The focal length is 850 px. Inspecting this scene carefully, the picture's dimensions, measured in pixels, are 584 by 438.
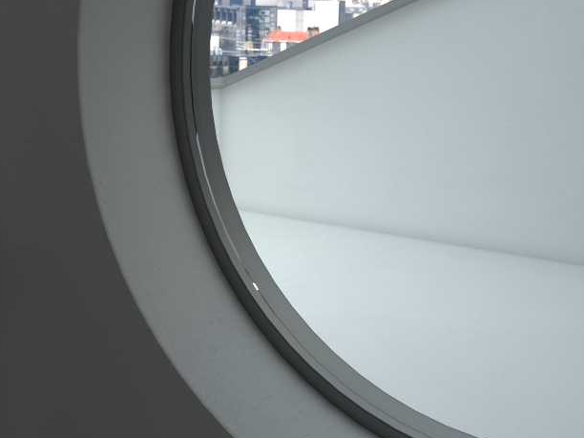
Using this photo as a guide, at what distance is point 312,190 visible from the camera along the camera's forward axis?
72.2 feet

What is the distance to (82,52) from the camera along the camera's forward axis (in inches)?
61.0

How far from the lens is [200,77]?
1893 centimetres

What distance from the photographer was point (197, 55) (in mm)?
18831

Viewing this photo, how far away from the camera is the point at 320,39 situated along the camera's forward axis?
21.5 m

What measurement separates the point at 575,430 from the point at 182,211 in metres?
18.3

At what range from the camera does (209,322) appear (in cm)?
167

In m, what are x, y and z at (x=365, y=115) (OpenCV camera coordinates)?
(1.91, -2.66, 21.74)

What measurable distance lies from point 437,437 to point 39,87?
57.7 ft

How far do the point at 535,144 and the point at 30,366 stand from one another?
799 inches

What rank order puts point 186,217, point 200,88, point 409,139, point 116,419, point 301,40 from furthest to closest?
1. point 301,40
2. point 409,139
3. point 200,88
4. point 186,217
5. point 116,419

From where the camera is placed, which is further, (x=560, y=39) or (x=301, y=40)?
(x=301, y=40)

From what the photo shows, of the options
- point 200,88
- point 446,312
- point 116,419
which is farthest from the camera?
point 446,312

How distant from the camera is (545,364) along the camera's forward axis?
63.0ft

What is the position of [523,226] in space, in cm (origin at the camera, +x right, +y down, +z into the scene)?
(575, 19, 2096)

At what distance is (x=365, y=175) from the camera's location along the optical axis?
71.7ft

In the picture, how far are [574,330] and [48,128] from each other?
19364 mm

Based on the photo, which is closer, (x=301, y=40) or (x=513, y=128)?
(x=513, y=128)

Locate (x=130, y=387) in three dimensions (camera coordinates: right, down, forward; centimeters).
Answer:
(-31, 32, 161)

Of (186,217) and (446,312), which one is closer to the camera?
(186,217)

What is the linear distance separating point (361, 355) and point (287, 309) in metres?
2.21

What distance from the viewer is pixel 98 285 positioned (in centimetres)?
161

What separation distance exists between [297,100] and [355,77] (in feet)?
5.30
